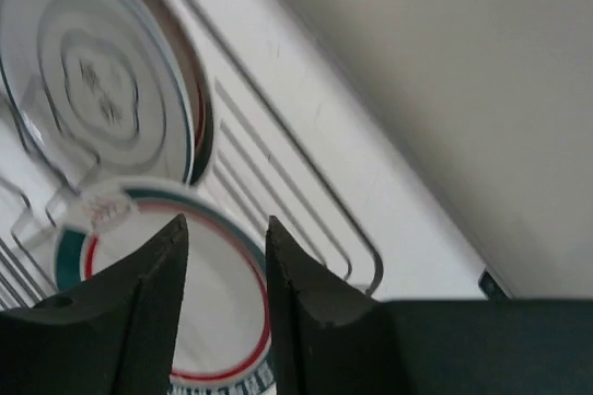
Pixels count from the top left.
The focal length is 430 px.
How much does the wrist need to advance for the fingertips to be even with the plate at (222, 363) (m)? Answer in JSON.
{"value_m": 0.020}
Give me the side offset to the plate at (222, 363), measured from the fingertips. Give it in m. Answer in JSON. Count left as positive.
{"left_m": 0.011}
